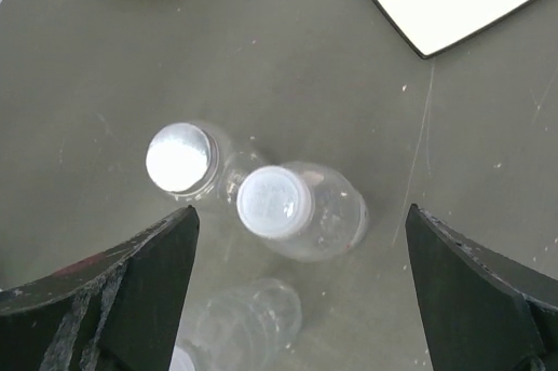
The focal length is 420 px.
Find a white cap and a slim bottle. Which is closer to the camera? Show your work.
White cap: at (275, 198), depth ≈ 18.5 cm
Slim bottle: at (196, 163), depth ≈ 30.2 cm
Depths: 18.5 < 30.2
Answer: white cap
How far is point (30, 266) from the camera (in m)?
0.46
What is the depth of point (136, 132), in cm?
46.6
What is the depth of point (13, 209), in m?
0.48
